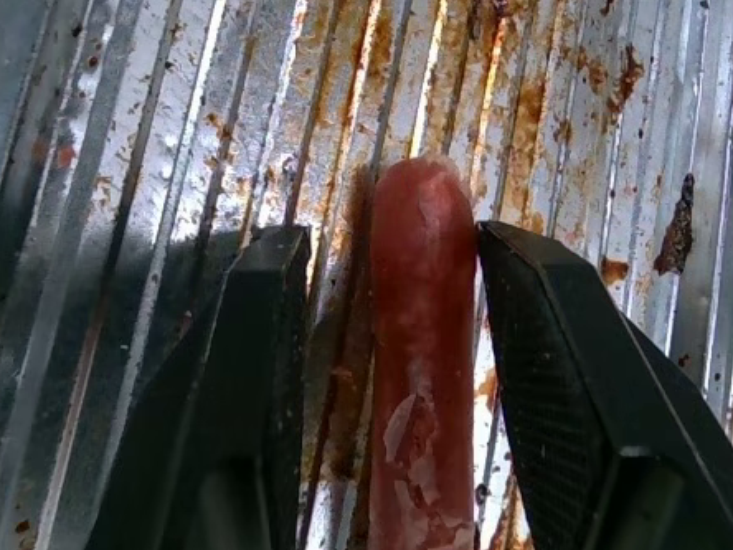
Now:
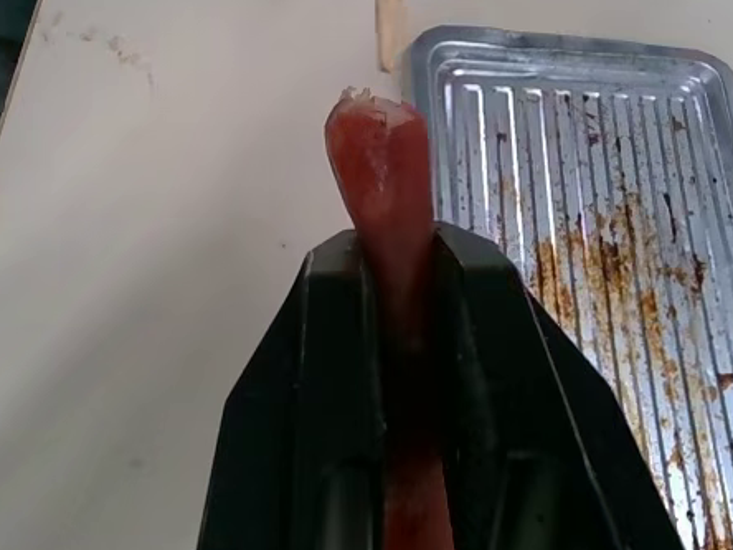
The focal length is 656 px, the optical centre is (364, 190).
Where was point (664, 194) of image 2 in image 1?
out of view
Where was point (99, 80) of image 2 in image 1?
out of view
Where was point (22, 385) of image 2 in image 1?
out of view
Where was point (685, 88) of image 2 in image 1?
out of view
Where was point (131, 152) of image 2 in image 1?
out of view
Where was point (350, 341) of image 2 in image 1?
on the gripper
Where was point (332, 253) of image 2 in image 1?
on the gripper
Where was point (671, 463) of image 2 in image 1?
[479, 398]
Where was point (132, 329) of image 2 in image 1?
out of view
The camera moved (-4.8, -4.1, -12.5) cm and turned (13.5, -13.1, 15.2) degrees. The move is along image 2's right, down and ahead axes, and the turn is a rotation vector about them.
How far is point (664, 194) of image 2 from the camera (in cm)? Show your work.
In image 1: out of view, so can't triangulate
Depth by eye ≈ 25.7 cm
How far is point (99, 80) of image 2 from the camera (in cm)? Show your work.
In image 1: out of view, so can't triangulate
Depth by eye ≈ 24.5 cm
